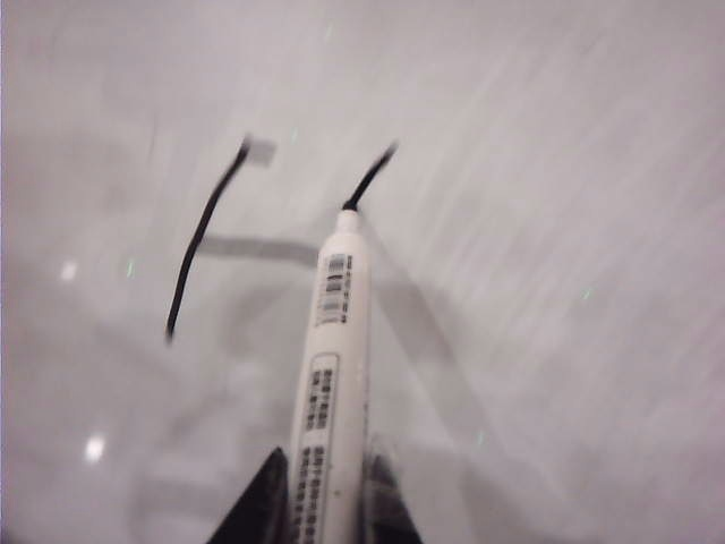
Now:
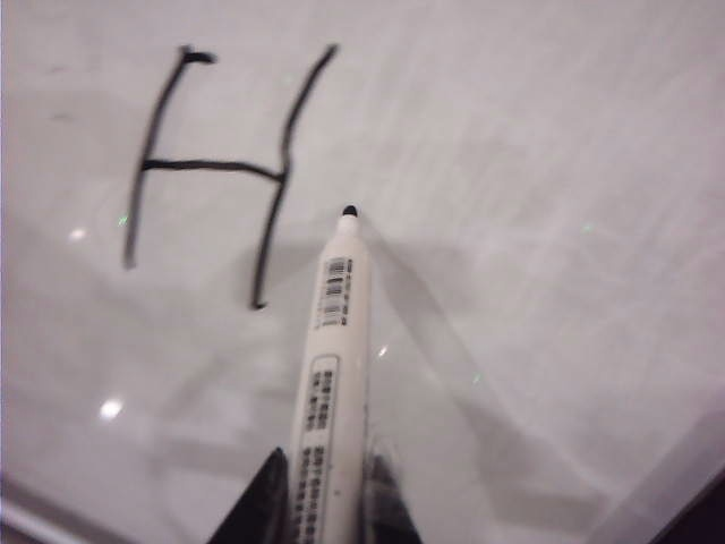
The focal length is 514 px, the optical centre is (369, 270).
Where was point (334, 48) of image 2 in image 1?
[394, 147]
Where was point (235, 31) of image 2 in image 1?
[297, 127]
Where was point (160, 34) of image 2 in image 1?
[222, 126]
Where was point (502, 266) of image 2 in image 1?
[550, 360]
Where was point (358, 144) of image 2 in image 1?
[411, 236]
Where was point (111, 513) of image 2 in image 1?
out of view
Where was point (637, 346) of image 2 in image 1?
[683, 443]
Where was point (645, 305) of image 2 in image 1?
[692, 403]
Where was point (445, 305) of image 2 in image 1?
[490, 394]
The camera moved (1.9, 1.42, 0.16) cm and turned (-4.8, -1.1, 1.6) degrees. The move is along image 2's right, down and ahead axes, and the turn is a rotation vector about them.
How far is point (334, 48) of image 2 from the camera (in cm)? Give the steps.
Same point in image 1: (394, 147)
Lens distortion: small
Corrected for the turn = (394, 147) rotated by (4.8, 1.1, -1.6) degrees = (400, 99)
Disparity in x = 400 - 334 = 66 px
Pixels from centre = 400 - 369 = 31 px
Depth = (focal length × move right - pixels from centre × move ahead) / disparity = (514 × 1.9 - 31 × 0.16) / 66 = (976.6 - 4.96) / 66 = 971.64 / 66 = 14.7 cm
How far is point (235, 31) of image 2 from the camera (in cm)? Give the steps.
Same point in image 1: (297, 127)
Lens distortion: small
Corrected for the turn = (297, 127) rotated by (4.8, 1.1, -1.6) degrees = (301, 82)
Disparity in x = 301 - 235 = 66 px
Pixels from centre = 301 - 369 = -68 px
Depth = (focal length × move right - pixels from centre × move ahead) / disparity = (514 × 1.9 - (-68) × 0.16) / 66 = (976.6 - (-10.88)) / 66 = 987.48 / 66 = 15.0 cm
